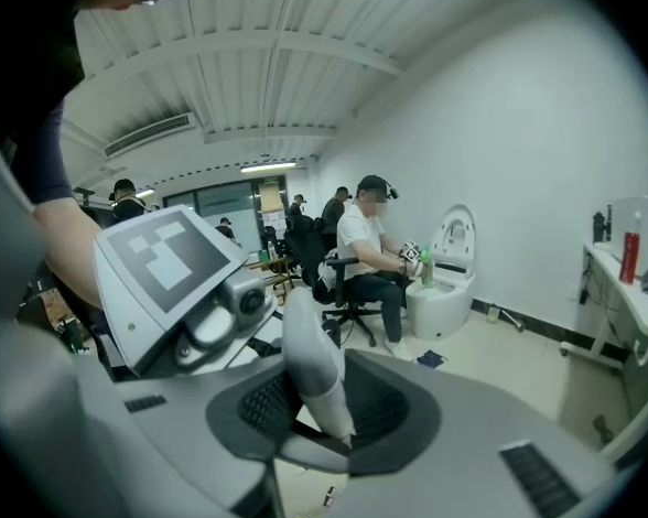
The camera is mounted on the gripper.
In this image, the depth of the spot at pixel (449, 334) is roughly 42 inches.
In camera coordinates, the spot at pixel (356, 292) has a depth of 46 inches.
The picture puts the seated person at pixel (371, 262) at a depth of 38 inches.
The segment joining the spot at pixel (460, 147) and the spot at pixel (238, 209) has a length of 181 inches.
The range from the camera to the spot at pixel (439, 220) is 61 inches.
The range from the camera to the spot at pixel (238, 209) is 160 inches.
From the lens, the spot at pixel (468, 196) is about 46 inches away.
